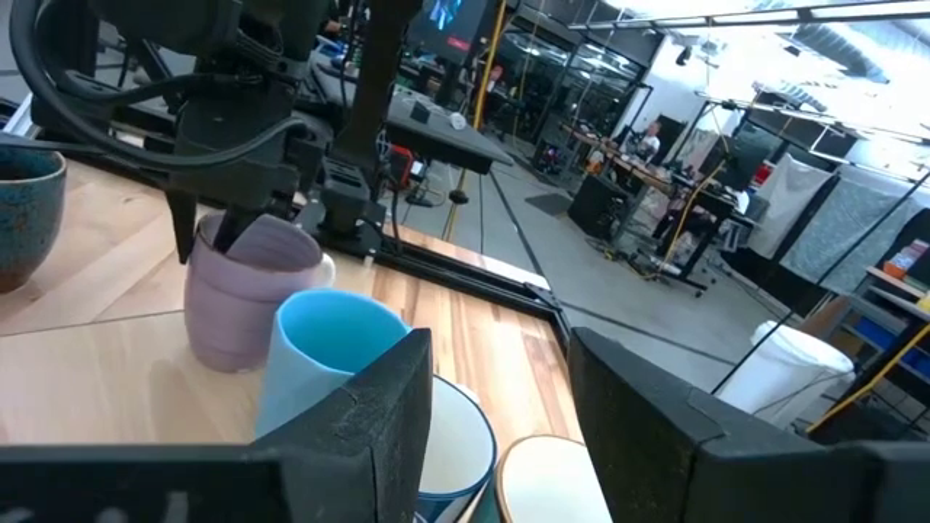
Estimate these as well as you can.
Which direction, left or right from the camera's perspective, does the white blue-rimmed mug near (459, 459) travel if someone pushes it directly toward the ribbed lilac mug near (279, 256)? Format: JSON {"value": "left"}
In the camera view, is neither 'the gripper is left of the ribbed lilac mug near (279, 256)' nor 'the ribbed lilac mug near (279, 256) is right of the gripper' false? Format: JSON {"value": "no"}
